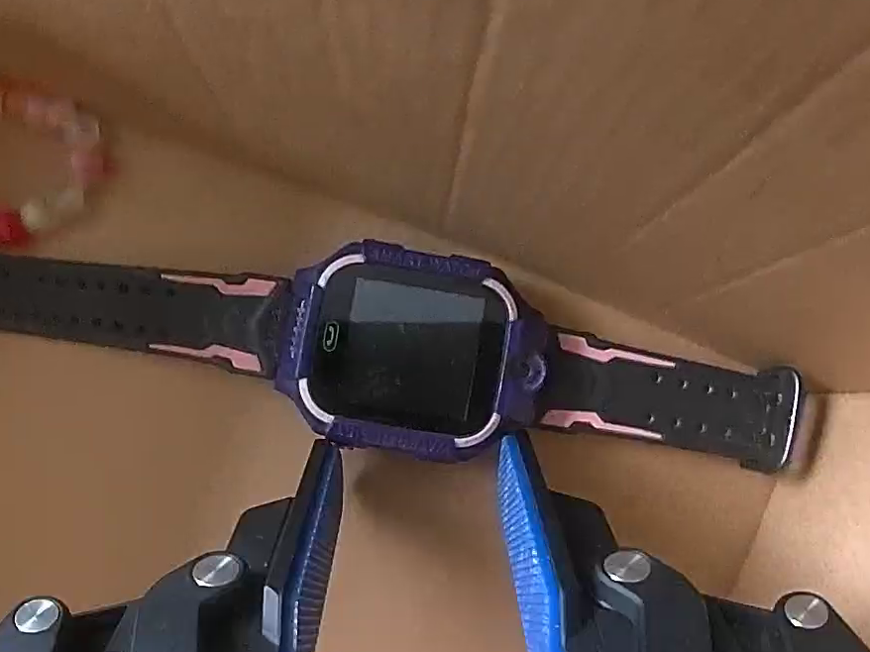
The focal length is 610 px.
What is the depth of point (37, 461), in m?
0.129
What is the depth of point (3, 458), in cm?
12.9
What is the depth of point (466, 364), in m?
0.117
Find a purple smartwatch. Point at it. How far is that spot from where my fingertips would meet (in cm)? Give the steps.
Where the fingertips would meet: pixel (421, 475), depth ~ 12.9 cm
Purple smartwatch: pixel (397, 347), depth ~ 11.8 cm
Ahead = object depth - fingertip depth = 11.8 - 12.9 = -1.1 cm
Right of the fingertips ~ -0.5 cm
Down from the fingertips ~ -2.9 cm
Straight-line distance = sqrt(ahead**2 + right**2 + down**2) = sqrt((-1.1)**2 + (-0.5)**2 + (-2.9)**2) = 3.1 cm
